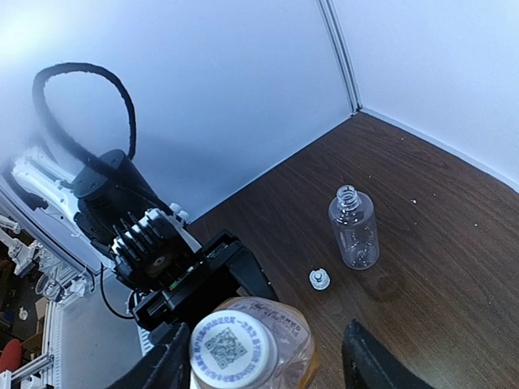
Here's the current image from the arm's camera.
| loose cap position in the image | (319,279) |
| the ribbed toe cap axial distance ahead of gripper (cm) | ribbed toe cap not visible |
